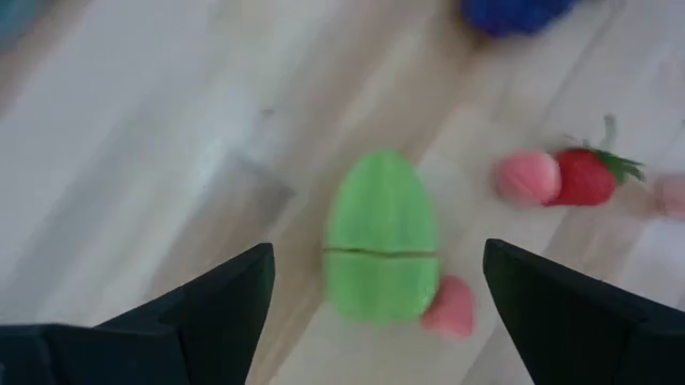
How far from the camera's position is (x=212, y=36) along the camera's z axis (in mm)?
169

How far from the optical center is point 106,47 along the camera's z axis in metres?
0.16

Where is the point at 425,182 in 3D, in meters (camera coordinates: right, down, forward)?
(0.042, -0.007, 0.184)

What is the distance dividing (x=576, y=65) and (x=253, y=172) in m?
0.19

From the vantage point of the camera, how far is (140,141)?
0.17 metres

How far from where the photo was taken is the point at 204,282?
0.08 meters

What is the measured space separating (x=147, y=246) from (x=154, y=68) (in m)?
0.09

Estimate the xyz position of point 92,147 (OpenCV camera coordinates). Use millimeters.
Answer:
(-121, -24, 163)

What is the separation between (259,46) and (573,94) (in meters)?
0.17

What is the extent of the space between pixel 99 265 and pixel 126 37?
0.11 meters

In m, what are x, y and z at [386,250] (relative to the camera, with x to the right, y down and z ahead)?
(0.017, 0.022, 0.139)

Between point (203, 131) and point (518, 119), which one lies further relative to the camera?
point (518, 119)

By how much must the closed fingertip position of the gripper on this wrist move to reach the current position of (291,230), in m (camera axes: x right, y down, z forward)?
(-0.037, -0.002, 0.066)

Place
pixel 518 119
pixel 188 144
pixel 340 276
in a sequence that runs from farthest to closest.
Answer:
pixel 518 119
pixel 188 144
pixel 340 276

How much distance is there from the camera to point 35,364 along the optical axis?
0.120ft

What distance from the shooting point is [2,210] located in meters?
0.16

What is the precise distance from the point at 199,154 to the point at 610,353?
0.17 m

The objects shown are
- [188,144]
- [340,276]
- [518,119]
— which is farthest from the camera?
[518,119]

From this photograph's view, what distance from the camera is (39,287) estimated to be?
16.2cm

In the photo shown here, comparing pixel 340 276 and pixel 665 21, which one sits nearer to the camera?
pixel 340 276

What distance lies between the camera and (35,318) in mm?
162

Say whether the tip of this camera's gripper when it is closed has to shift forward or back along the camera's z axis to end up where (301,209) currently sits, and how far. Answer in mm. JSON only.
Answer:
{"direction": "forward", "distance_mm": 67}

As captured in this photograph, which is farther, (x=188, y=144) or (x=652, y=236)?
(x=652, y=236)

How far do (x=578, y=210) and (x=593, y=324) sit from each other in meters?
0.16

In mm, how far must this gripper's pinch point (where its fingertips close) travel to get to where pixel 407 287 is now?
41

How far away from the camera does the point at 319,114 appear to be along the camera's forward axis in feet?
0.58

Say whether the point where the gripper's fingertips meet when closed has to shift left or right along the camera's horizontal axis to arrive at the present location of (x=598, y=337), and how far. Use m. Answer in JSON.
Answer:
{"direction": "right", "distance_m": 0.036}
